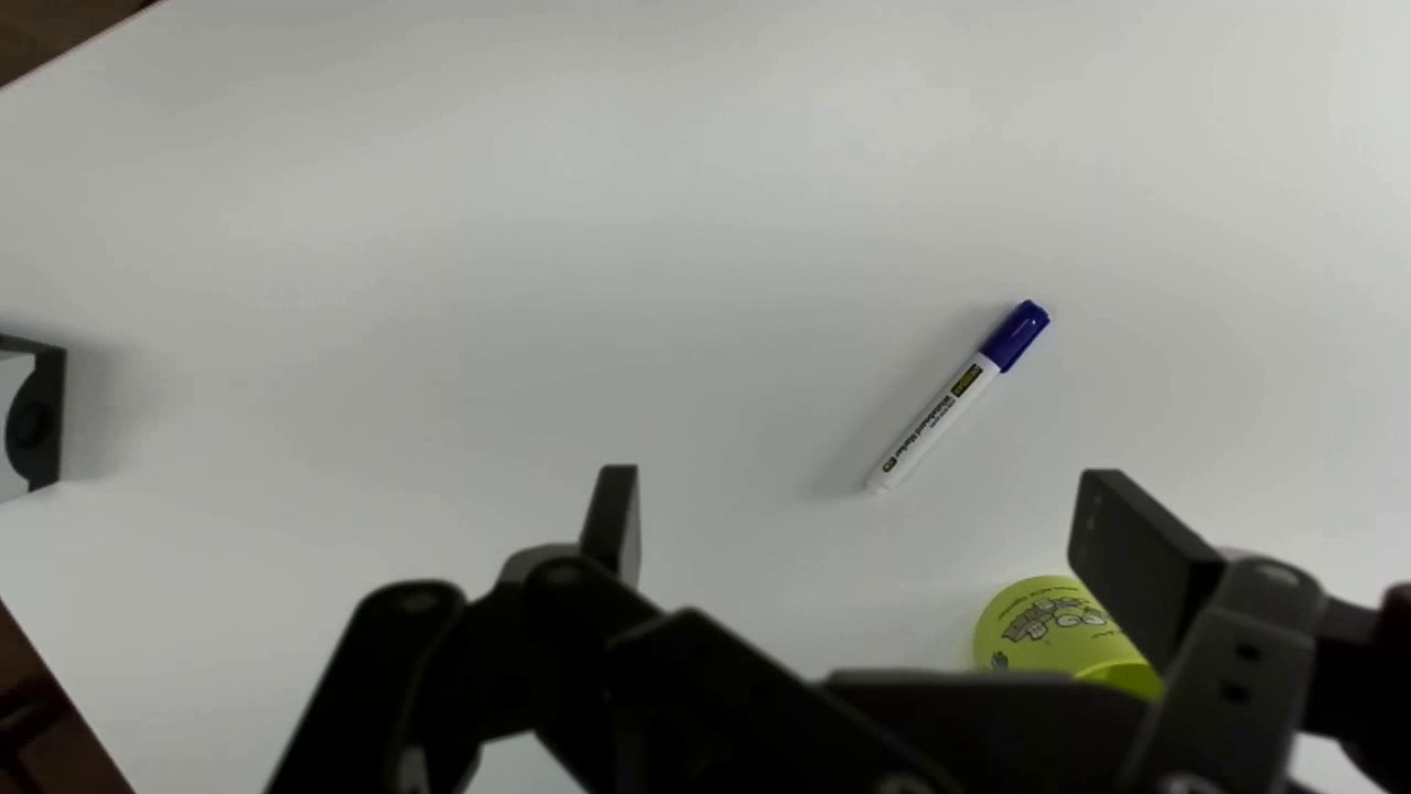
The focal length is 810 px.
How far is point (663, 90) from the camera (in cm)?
41.8
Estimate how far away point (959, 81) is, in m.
0.41
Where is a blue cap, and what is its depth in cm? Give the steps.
Location: (1026, 321)
Endpoints: (992, 361), (1039, 307)
Size in pixels = sqrt((1039 - 992)^2 + (361 - 307)^2) = 72 px
Actual size: about 3.7 cm
Distance = focal length * actual size / size in pixels = 810 * 3.7 / 72 = 41.6 cm
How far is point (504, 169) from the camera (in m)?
0.43
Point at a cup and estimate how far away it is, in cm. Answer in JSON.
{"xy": [1045, 630], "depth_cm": 42.1}
